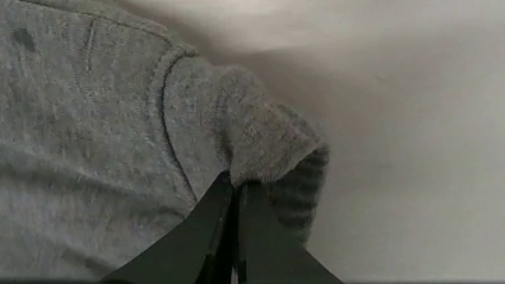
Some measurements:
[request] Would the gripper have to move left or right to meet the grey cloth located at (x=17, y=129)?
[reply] left
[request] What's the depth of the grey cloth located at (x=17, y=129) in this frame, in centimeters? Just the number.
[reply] 20.1
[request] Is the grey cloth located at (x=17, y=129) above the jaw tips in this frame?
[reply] yes
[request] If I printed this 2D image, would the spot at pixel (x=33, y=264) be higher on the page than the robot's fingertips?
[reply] no
